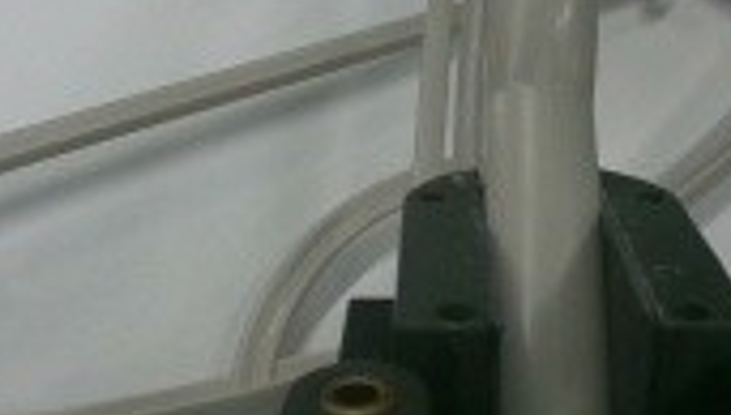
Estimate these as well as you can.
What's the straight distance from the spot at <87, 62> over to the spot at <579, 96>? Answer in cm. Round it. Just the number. 21
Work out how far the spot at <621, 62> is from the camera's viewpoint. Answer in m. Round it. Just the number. 0.29
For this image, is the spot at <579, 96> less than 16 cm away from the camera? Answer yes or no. yes
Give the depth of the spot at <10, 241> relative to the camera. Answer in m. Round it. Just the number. 0.25
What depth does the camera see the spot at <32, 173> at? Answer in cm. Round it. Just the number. 26
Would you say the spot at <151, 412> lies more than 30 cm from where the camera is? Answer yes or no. no
